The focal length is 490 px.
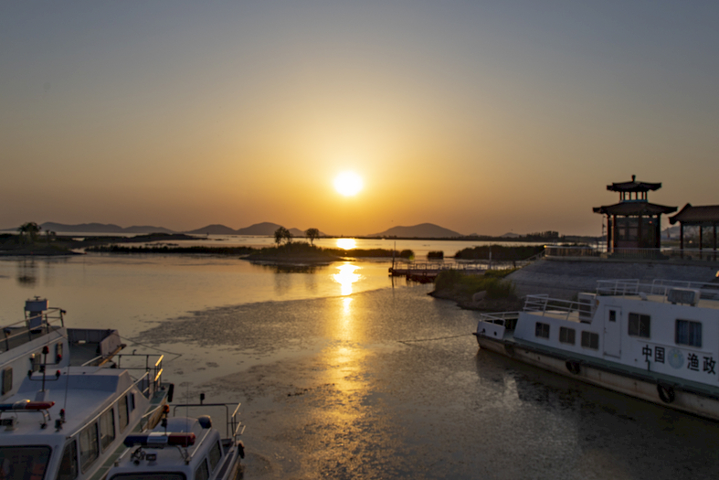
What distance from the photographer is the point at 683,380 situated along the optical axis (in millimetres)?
20451

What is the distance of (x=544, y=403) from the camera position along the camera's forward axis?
73.9 ft

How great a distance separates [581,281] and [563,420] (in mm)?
29141

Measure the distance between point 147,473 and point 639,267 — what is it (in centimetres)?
4432

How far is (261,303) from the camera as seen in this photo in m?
55.6

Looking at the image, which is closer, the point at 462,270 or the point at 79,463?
the point at 79,463

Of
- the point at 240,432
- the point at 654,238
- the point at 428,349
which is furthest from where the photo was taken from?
the point at 654,238

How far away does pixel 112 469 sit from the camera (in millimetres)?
10538

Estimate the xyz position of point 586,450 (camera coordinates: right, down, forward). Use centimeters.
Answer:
(805, 744, 1754)

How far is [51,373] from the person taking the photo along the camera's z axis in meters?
13.9

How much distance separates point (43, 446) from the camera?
10415mm

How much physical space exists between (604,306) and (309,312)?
3124 centimetres

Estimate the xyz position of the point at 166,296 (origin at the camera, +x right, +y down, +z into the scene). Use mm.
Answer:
(-22857, 6687, 58917)

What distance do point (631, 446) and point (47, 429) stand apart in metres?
18.2

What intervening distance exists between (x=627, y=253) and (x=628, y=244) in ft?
10.8

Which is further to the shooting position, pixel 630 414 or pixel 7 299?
pixel 7 299

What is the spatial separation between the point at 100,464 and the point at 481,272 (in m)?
64.9

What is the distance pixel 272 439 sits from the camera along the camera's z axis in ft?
59.9

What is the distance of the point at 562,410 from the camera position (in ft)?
70.8

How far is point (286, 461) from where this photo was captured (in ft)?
54.1

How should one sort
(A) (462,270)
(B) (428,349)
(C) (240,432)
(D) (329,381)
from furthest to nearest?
(A) (462,270), (B) (428,349), (D) (329,381), (C) (240,432)

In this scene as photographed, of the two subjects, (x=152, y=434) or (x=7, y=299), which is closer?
(x=152, y=434)

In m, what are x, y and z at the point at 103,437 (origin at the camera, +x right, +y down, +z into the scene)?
(-6.42, 4.95, 12.66)
